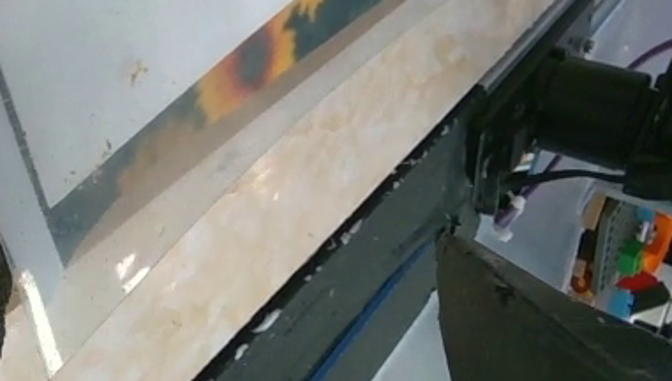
Q: Compared with the point at (570, 191), is the point at (97, 316) farther from the camera? True or false?
A: false
Q: Compared with the point at (4, 205), is the point at (163, 159) farther from the camera? True or false?
A: true
Q: Compared with the point at (320, 203), is the point at (154, 64) farther from the camera? True or false?
A: false
